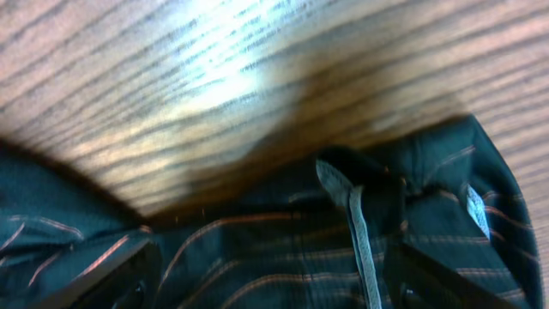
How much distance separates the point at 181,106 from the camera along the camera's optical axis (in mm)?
112

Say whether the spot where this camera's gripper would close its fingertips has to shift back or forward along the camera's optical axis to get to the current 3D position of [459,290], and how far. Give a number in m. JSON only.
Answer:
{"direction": "back", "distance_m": 0.035}

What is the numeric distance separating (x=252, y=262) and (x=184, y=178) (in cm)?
4.6

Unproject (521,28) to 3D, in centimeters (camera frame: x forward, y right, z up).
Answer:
(9.4, 8.5, 4.2)

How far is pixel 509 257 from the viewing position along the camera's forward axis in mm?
112

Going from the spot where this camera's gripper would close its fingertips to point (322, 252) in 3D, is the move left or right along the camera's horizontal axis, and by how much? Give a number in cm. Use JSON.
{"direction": "right", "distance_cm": 1.9}

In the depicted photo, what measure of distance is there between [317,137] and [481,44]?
6.6cm

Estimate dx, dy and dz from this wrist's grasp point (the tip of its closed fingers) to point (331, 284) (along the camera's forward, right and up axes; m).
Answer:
(0.007, 0.022, -0.013)

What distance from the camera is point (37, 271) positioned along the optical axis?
0.410 ft

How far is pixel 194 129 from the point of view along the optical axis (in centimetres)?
11.5

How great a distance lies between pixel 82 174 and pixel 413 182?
14.2 centimetres

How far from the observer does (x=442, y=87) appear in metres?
0.102

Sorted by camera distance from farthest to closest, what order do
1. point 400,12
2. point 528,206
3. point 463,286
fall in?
point 528,206, point 400,12, point 463,286

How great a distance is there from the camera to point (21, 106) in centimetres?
11.7

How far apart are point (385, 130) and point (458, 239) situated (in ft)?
0.158

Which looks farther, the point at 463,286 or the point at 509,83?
the point at 509,83

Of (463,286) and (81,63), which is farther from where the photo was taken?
(81,63)

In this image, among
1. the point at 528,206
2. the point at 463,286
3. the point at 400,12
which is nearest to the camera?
the point at 463,286

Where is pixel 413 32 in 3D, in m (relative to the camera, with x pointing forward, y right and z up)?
(0.097, 0.049, 0.042)

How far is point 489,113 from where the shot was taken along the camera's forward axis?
104 mm

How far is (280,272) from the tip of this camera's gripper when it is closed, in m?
0.013

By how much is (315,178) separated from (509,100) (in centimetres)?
7.7

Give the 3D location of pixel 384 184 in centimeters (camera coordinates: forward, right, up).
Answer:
(10.6, 4.3, -1.2)

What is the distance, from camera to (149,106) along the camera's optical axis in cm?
11.3

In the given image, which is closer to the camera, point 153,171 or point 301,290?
point 301,290

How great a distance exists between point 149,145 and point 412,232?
11.0 centimetres

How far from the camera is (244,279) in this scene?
0.348ft
